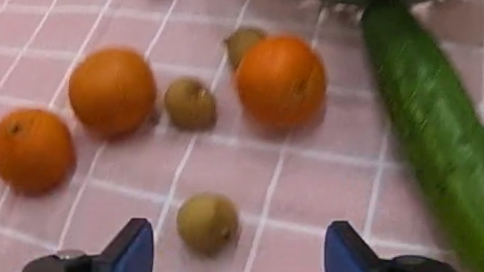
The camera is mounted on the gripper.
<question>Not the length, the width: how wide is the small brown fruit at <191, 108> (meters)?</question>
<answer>I'd say 0.026 m.</answer>
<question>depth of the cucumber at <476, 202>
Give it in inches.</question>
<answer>7.7 in or so.</answer>
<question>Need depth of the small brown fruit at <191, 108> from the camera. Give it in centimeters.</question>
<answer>Maybe 27.0 cm.</answer>
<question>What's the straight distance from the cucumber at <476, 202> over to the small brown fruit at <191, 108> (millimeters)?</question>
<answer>I get 140 mm.</answer>
